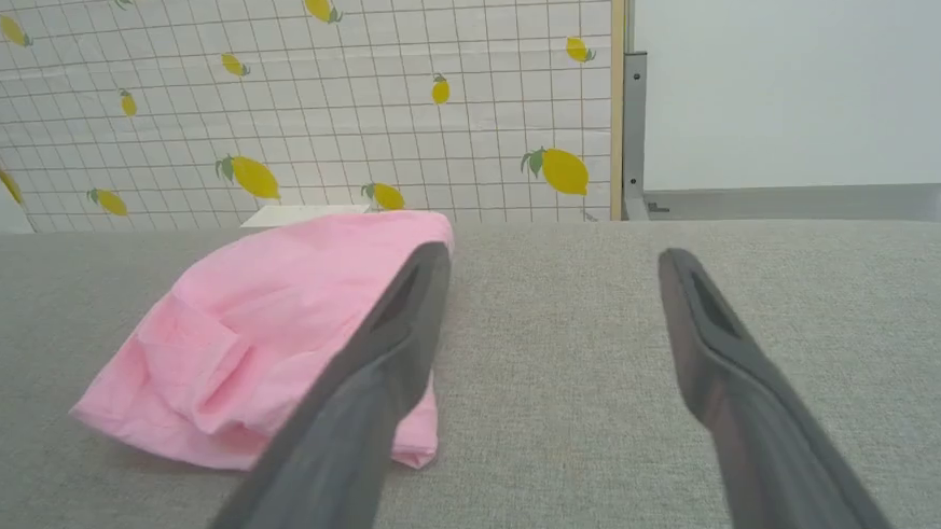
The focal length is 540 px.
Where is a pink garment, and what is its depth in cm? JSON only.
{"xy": [195, 392], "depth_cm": 23.0}
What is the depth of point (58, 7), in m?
0.885
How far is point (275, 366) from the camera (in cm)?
22.8
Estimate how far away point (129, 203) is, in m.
1.067
